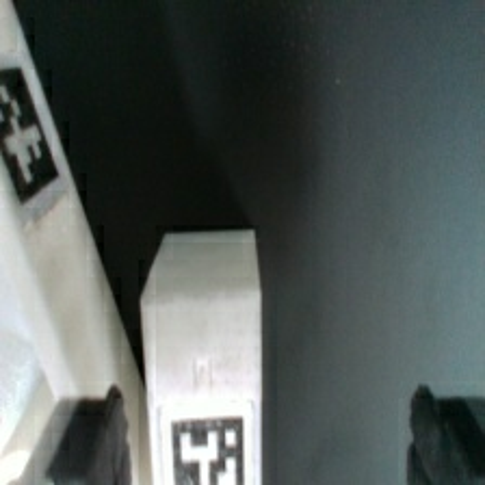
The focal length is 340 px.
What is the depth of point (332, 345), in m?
0.12
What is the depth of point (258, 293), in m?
0.09
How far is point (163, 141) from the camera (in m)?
0.11
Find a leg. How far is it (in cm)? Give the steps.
Pixel: (206, 360)
Endpoints: (143, 357), (260, 357)
Size in pixels = 260 − 143 = 117 px
Real size ≈ 3.0 cm
Distance = focal length × real size ÷ size in pixels = 340 × 3.0 ÷ 117 = 8.7 cm
